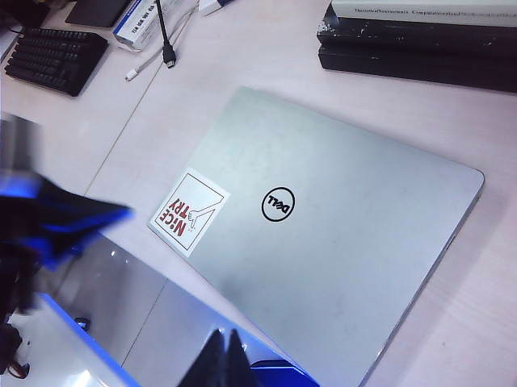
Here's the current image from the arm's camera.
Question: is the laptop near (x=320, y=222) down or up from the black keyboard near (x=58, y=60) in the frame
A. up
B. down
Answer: B

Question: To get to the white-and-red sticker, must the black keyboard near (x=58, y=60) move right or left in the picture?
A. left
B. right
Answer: B

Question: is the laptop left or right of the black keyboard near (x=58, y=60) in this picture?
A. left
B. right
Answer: B

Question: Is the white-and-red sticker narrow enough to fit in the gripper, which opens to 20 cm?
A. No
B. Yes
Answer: B

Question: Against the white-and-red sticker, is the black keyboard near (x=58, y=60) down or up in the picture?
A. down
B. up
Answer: B

